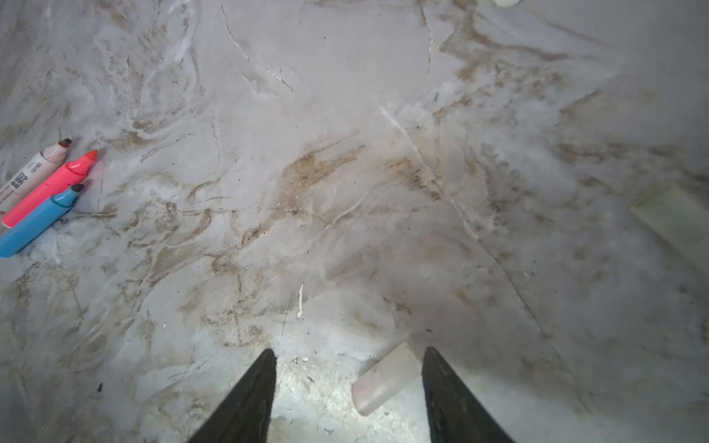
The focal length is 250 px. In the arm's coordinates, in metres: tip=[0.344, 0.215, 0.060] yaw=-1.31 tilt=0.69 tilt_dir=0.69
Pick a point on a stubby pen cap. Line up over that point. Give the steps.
Stubby pen cap: pixel (383, 379)
Spot straight below the gripper: (372, 329)
Offset right in the image ≈ 0.006 m
Offset up in the image ≈ -0.022 m
Image right, in the arm's axes = (cos(yaw), sin(yaw)) = (cos(-1.31), sin(-1.31)) = (0.258, -0.966)
Image up, in the arm's axes = (-sin(yaw), cos(yaw)) = (0.966, 0.258)
Move = offset right * image right + offset up * image up = 0.006 * (0.258, -0.966) + (-0.022) * (0.966, 0.258) = (-0.020, -0.011) m
Goal = tip + move = (0.344, 0.215) + (-0.020, -0.011) = (0.324, 0.204) m
Length of the move = sqrt((-0.020)^2 + (-0.011)^2) = 0.023 m
Lined up already (within 0.02 m)? 0.023 >= 0.02, so no
